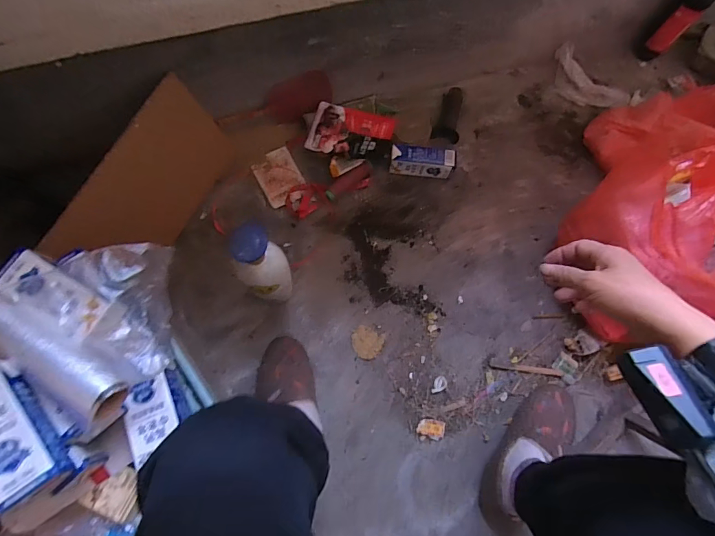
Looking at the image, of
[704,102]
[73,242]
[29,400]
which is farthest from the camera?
[704,102]

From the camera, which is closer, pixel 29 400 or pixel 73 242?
pixel 29 400

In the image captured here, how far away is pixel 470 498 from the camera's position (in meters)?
0.678

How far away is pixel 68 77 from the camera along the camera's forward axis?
0.623 meters

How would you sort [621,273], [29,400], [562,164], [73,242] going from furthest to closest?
[562,164]
[73,242]
[29,400]
[621,273]

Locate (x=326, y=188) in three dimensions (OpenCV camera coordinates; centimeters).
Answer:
(-6.3, -16.5, 83.4)

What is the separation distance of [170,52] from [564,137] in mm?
820

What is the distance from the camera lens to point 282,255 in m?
0.614

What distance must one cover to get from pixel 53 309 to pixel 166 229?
341 millimetres

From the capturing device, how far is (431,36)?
31.04 inches

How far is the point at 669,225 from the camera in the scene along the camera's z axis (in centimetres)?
55.7

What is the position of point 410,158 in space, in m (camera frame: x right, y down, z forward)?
(0.109, -0.224, 0.820)

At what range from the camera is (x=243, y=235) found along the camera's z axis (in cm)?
53.4

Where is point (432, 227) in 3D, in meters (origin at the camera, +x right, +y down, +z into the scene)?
(0.155, -0.084, 0.830)

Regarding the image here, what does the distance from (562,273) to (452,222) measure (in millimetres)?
444

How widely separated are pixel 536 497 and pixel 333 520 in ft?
1.102

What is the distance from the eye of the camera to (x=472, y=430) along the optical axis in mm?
703

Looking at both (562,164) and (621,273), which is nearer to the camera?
(621,273)

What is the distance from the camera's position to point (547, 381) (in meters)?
0.734

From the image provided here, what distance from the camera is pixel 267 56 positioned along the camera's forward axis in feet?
2.327

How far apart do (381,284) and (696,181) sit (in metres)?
0.501

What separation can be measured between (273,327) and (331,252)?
183 millimetres
